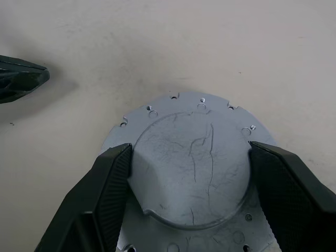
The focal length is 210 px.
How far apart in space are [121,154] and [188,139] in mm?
32

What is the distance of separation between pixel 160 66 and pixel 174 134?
0.086 m

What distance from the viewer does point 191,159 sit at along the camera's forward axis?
0.301ft

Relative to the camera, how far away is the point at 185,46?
173 millimetres

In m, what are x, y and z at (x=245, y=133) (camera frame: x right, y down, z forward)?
(0.039, 0.004, 0.101)

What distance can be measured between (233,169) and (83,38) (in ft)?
0.547

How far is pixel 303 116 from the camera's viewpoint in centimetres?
13.9

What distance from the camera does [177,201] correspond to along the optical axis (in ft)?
0.272

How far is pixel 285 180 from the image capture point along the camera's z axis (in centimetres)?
6.9

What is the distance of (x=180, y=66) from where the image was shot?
0.541 feet

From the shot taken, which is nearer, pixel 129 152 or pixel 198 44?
pixel 129 152

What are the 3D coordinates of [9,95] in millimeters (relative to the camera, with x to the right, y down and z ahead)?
(-105, -20, 137)

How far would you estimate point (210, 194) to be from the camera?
8.4 cm

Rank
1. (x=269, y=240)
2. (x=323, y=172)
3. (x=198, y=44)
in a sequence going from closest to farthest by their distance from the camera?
(x=269, y=240), (x=323, y=172), (x=198, y=44)

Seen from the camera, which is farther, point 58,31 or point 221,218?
point 58,31

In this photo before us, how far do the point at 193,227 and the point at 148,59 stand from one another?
13.2 cm

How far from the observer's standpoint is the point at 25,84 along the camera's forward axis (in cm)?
13.6

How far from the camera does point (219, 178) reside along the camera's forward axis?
0.088 m

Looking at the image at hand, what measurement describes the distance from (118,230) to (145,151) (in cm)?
3.4

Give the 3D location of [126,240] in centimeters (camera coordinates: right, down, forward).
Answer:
(-1.5, 4.5, 8.0)

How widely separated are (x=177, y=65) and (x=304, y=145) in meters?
0.105

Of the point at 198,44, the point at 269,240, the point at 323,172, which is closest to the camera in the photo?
the point at 269,240

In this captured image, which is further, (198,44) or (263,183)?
(198,44)
